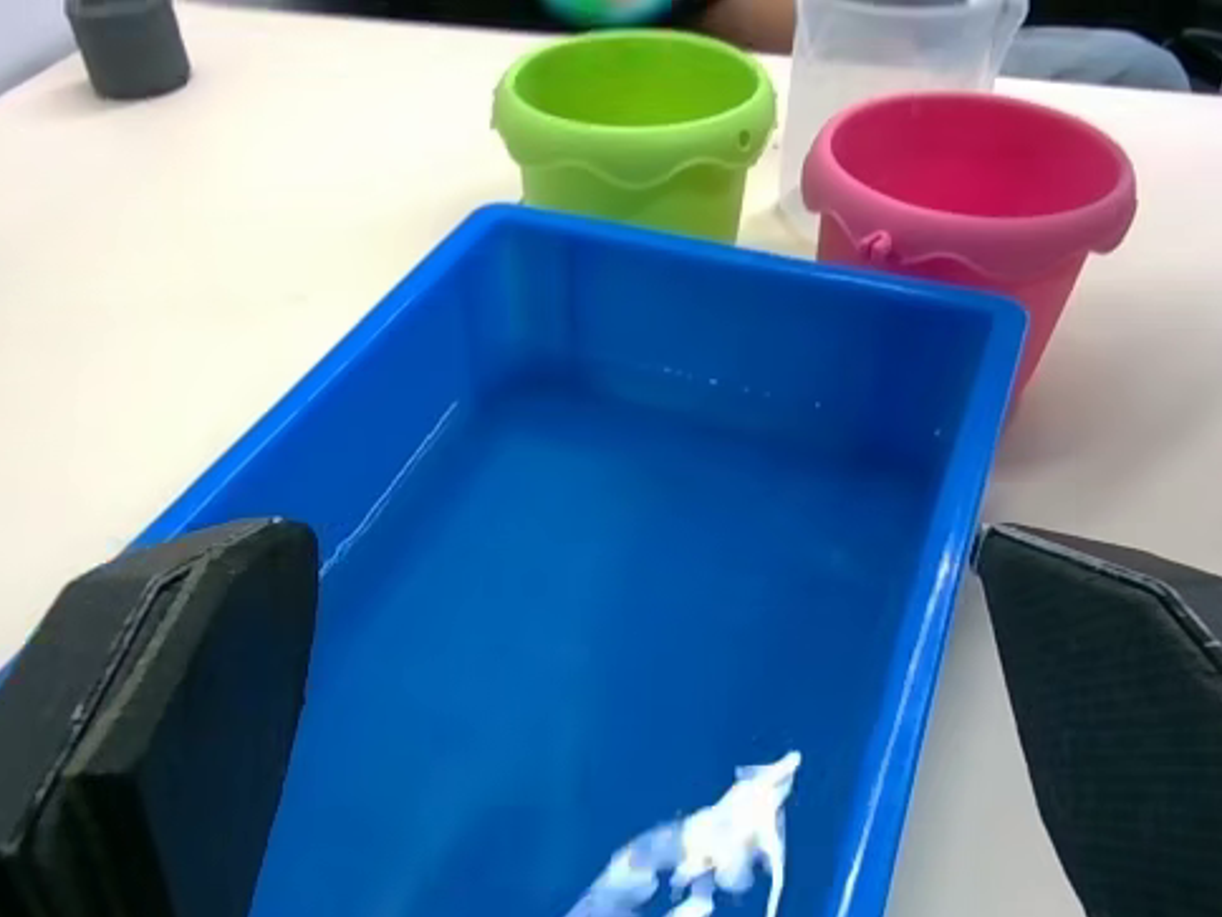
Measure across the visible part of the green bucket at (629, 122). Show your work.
True span ≈ 10.5 cm
Opposite edges: (495, 97), (763, 148)
Apparent span = √((763 - 495)² + (148 - 97)²) = 273 px
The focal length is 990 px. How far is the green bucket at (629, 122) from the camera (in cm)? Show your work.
Depth = focal length × true span / apparent span = 990 × 10.5 / 273 = 38.1 cm
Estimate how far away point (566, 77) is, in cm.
42.5
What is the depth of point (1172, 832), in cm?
6.9
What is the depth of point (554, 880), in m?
0.243
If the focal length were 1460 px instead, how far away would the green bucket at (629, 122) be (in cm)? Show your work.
Depth = focal length × true span / apparent span = 1460 × 10.5 / 273 = 56.2 cm
